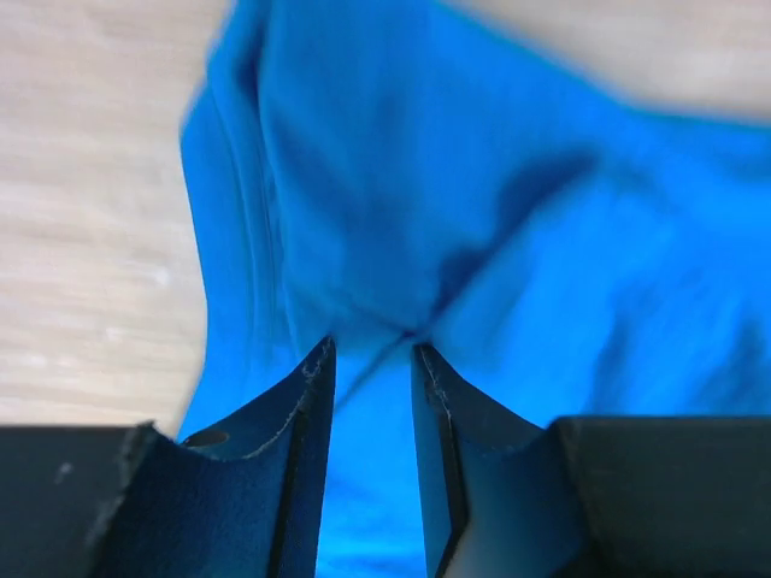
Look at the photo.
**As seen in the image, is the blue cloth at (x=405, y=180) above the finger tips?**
yes

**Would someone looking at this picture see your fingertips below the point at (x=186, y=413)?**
no

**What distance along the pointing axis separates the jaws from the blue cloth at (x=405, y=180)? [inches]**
1in

